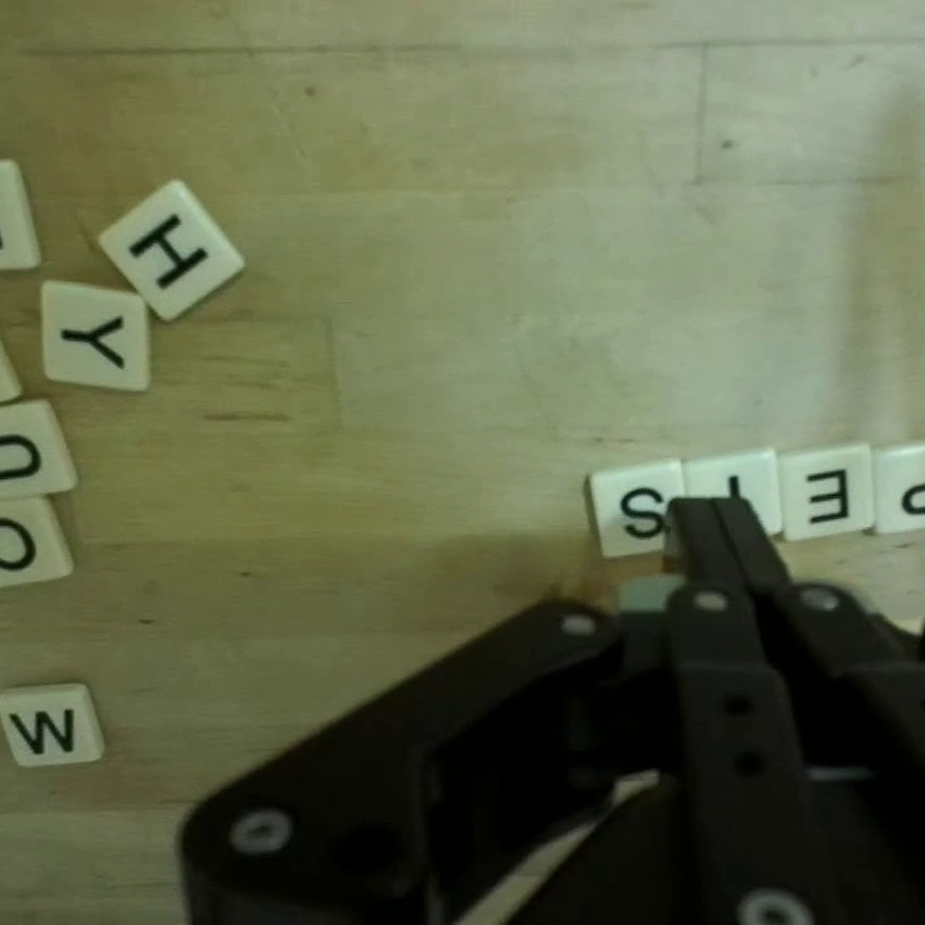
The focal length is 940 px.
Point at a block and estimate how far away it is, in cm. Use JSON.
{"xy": [170, 248], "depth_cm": 16.9}
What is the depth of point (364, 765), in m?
0.09
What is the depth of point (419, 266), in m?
0.18
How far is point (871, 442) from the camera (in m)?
0.19
